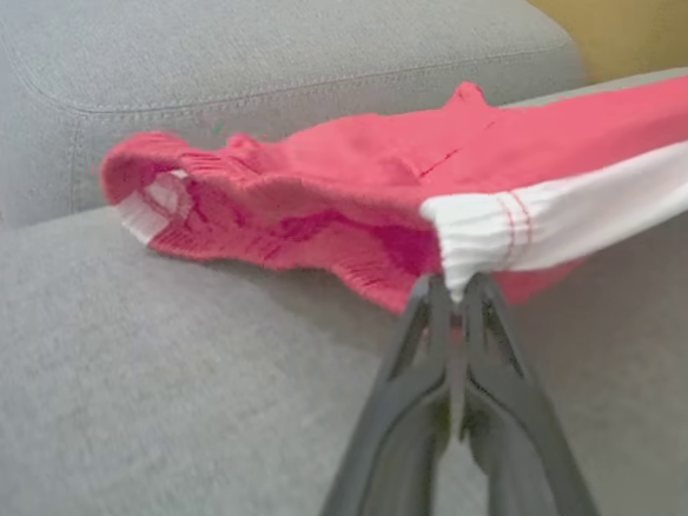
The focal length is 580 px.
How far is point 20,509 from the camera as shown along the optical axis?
0.153m

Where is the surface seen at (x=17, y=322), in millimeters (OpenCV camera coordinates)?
(-105, 21, 208)

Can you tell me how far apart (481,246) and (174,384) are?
0.111m

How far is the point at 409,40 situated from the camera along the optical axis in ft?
1.705

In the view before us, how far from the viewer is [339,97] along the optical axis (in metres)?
0.480

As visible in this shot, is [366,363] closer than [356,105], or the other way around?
[366,363]

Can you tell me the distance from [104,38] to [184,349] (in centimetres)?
35.4

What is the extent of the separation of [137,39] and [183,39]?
0.032 metres

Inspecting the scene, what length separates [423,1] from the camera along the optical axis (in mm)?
566

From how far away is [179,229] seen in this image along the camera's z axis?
0.236 metres

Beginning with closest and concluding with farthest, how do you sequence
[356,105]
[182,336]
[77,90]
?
[182,336], [77,90], [356,105]

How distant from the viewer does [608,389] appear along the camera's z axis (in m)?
0.174

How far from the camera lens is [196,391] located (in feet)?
0.590

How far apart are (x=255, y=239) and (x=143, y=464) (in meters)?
0.085

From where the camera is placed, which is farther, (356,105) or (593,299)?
(356,105)

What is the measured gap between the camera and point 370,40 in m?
0.506

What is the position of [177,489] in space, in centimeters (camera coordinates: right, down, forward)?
(-4.1, 5.8, 15.5)

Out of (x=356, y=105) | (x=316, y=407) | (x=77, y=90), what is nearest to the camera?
(x=316, y=407)

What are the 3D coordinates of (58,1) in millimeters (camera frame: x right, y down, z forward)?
(-233, -212, 516)

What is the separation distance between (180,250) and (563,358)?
145 millimetres

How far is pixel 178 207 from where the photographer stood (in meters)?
0.233

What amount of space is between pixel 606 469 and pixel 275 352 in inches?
4.18
